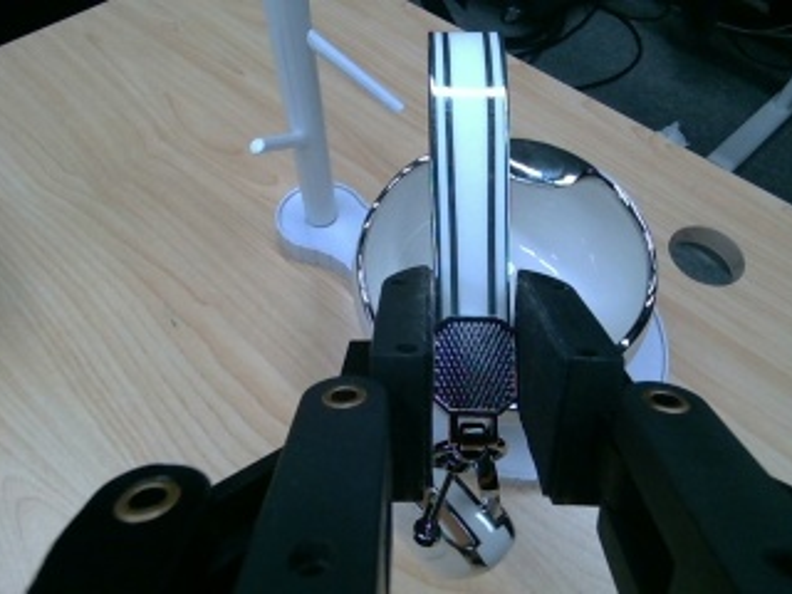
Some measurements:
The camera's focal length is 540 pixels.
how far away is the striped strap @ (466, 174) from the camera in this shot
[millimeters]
103 millimeters.
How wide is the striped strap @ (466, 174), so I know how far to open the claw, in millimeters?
15 millimeters.
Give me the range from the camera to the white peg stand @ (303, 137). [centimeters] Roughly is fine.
28 centimeters.
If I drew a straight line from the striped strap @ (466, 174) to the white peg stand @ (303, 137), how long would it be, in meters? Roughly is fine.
0.20 meters.
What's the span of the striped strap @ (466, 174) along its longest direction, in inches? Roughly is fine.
2 inches.
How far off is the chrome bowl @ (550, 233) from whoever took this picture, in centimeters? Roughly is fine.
27 centimeters.
